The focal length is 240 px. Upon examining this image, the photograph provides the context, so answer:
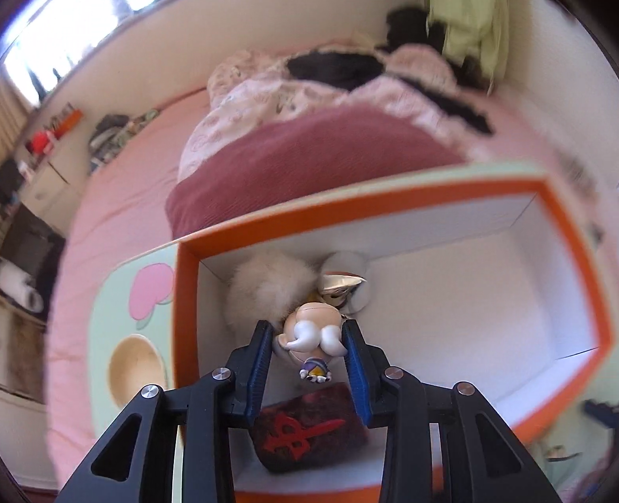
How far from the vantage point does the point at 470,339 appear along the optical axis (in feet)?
0.377

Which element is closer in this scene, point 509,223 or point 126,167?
point 509,223

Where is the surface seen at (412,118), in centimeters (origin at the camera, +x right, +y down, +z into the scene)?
(19.3, -25.2, 38.4)

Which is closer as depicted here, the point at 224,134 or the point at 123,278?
the point at 123,278

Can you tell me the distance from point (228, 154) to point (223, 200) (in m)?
0.073

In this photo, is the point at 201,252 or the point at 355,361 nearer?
the point at 355,361

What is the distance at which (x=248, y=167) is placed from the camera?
22.9 centimetres

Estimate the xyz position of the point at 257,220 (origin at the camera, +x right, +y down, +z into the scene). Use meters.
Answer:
(-0.021, -0.013, 0.098)

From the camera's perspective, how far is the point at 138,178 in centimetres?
63.2

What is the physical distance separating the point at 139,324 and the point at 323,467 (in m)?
0.169

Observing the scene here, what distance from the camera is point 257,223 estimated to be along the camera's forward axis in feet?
0.326

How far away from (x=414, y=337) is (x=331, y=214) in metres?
0.083

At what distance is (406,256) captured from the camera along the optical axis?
148mm

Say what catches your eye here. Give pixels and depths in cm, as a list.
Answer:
- small figurine (313, 338): 9.6 cm

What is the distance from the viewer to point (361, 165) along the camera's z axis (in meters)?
0.219

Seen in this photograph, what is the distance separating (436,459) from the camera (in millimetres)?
87

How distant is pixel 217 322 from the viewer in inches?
4.54

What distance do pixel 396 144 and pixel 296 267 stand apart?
19.0 cm
